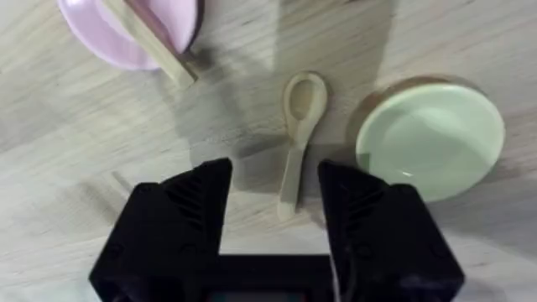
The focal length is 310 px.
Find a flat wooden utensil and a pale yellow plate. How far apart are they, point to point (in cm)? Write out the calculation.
Flat wooden utensil: pixel (152, 38), depth ≈ 16.5 cm
Pale yellow plate: pixel (430, 138), depth ≈ 18.4 cm
Offset across the image ≈ 16.8 cm
Depth offset = 18.4 − 16.5 = 1.9 cm
Distance = √(offset across the image² + depth offset²) = √(16.8² + 1.9²) = 16.9 cm
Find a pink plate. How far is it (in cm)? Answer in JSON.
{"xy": [107, 40], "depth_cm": 17.8}
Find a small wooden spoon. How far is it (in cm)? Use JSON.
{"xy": [298, 135], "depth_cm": 19.7}
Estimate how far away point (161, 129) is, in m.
0.211
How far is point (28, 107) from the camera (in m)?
0.217
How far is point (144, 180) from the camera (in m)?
0.236
